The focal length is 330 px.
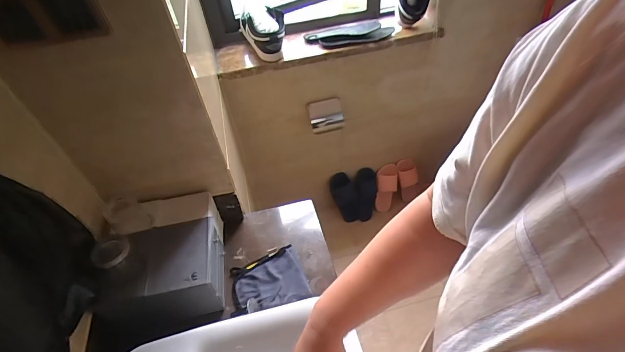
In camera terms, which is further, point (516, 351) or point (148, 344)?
point (148, 344)

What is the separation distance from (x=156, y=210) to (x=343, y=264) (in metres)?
1.067

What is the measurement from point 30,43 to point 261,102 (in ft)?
2.484

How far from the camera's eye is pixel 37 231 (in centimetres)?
51.1

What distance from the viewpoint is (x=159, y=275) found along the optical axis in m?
0.691

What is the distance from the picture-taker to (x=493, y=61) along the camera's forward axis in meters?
1.399

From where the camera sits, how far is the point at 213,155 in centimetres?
77.7

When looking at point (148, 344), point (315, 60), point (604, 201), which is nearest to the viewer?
point (604, 201)

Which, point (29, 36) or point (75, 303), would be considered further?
point (75, 303)

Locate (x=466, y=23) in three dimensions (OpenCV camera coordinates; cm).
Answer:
(58.5, -58.0, 125.9)

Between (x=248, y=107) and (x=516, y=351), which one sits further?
(x=248, y=107)

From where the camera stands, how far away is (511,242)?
0.668ft

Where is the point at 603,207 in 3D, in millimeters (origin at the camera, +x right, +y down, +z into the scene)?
(146, 16, 167)

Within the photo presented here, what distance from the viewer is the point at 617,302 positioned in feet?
0.500

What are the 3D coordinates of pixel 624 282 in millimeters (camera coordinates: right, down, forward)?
(142, 48, 151)

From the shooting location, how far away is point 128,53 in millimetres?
551

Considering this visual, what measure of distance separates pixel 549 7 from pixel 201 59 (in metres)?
1.321

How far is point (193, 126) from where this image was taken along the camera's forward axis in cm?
70.0

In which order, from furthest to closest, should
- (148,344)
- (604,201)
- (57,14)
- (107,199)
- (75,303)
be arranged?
(107,199), (148,344), (75,303), (57,14), (604,201)

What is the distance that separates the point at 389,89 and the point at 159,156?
101.7 cm

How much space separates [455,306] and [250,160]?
1303mm

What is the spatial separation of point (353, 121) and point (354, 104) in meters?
0.093

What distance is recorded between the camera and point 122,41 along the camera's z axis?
0.535 metres
